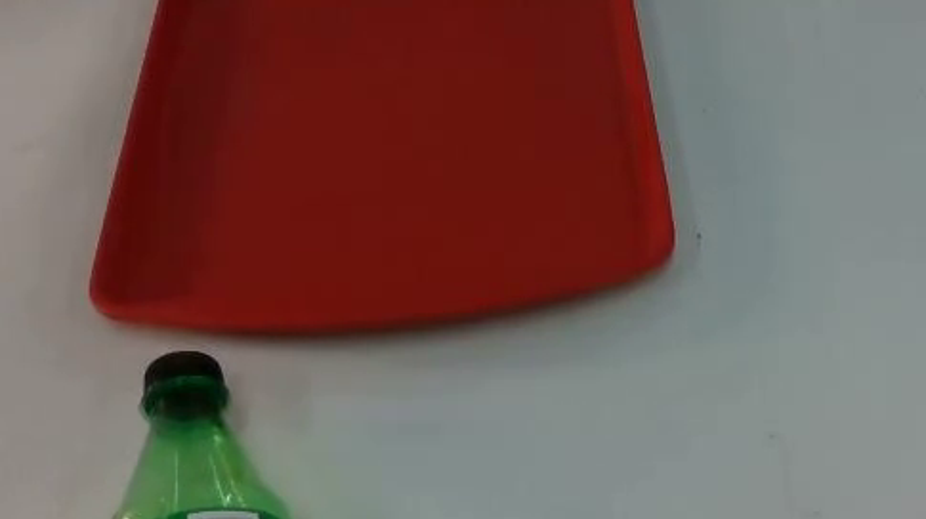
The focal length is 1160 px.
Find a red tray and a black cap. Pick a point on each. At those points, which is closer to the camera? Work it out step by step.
Red tray: at (394, 124), depth ~ 58.9 cm
Black cap: at (168, 367), depth ~ 44.3 cm
Comparison: 44.3 < 58.9
Answer: black cap
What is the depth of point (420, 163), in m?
0.569
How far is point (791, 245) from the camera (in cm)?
52.6
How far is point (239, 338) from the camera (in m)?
0.504
